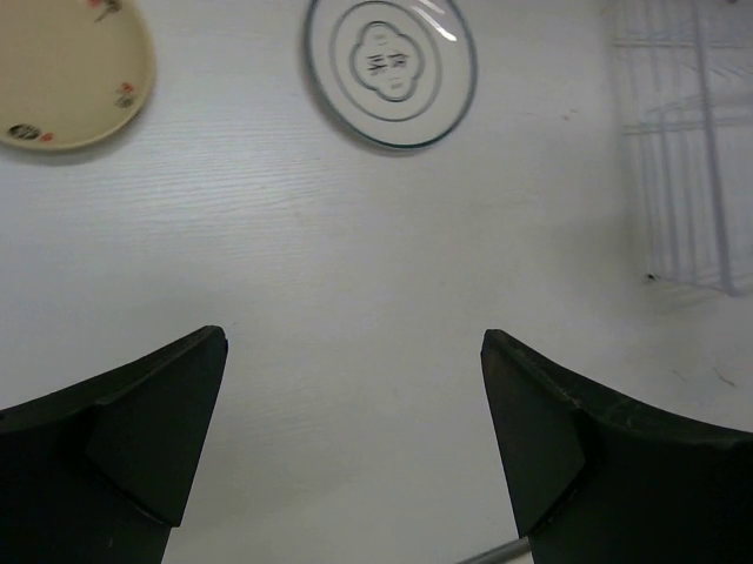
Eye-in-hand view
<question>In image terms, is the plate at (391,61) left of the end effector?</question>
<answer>no</answer>
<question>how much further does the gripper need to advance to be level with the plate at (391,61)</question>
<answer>It's 38.2 cm.</answer>
